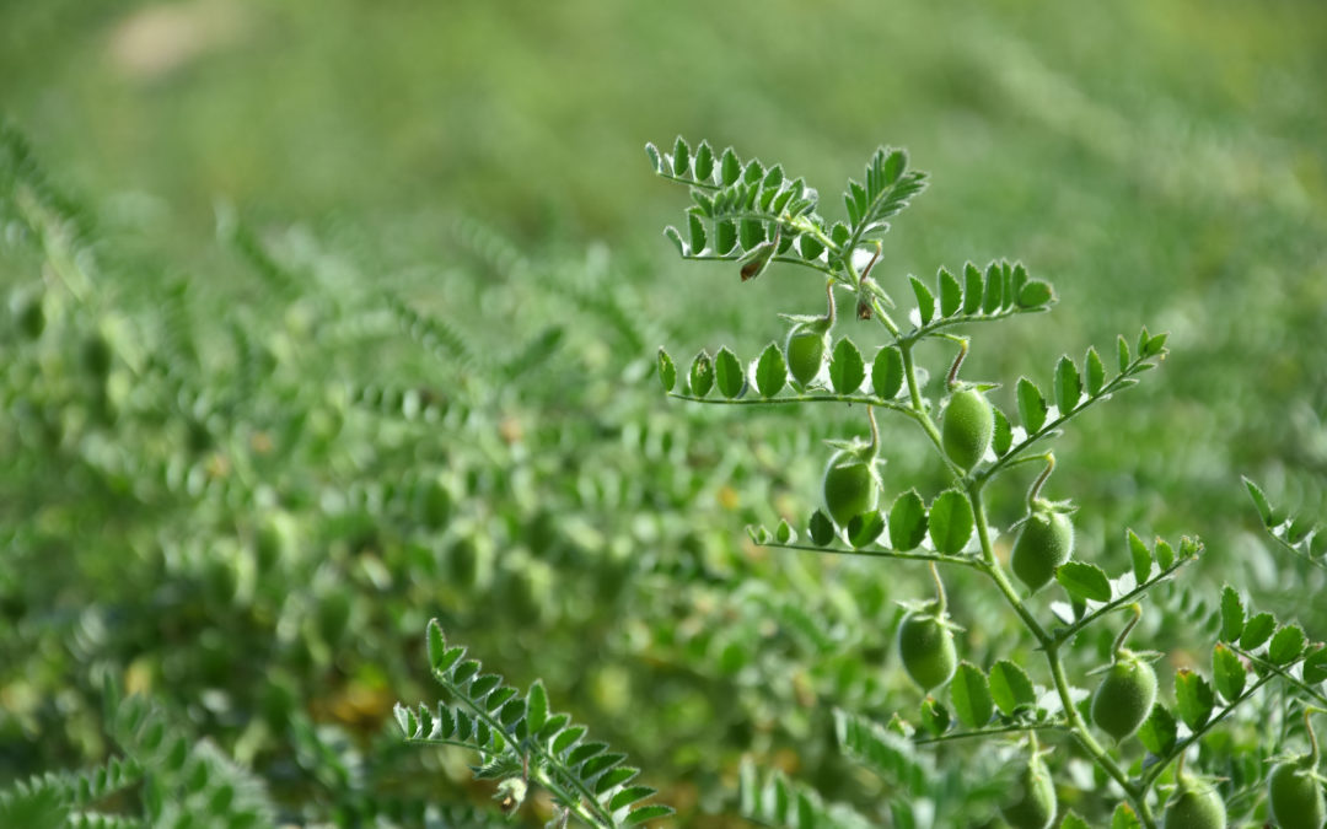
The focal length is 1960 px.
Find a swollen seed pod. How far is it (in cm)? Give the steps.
Position in the image: (1124, 695)
Edge pixels: (1111, 735), (1139, 658)
Size in the image = sqrt((1139 - 1111)^2 + (735 - 658)^2) = 82 px
Real size: about 2.2 cm
Depth = focal length * real size / size in the image = 1960 * 2.2 / 82 = 52.6 cm
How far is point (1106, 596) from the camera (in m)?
0.528
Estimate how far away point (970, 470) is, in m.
0.524
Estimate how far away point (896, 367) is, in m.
0.530
